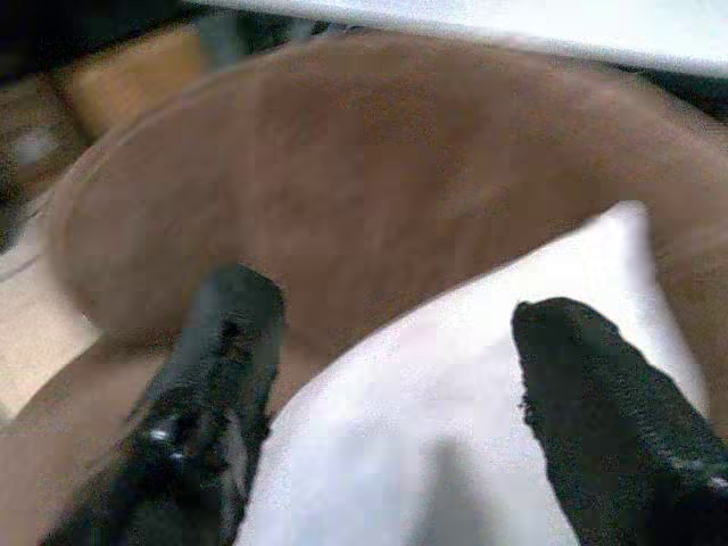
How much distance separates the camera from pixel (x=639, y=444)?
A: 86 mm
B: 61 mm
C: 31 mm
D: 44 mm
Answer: B
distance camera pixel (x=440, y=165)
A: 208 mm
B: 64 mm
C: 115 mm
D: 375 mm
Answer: D
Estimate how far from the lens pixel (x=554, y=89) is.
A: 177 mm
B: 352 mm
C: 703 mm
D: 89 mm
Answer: B
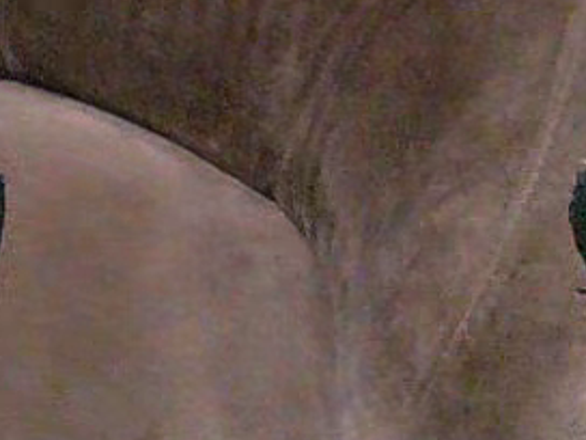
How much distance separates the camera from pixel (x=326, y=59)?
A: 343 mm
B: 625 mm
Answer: B
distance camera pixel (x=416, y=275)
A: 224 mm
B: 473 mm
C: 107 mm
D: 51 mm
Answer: B
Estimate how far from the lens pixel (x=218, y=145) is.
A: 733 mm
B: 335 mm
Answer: A
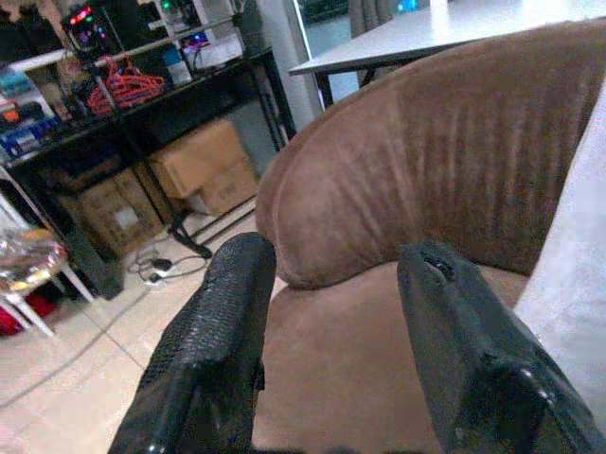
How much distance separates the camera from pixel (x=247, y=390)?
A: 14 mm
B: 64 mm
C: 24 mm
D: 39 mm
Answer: B
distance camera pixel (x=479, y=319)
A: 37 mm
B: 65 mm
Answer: B
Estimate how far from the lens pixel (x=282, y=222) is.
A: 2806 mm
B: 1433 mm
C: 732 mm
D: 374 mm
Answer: C
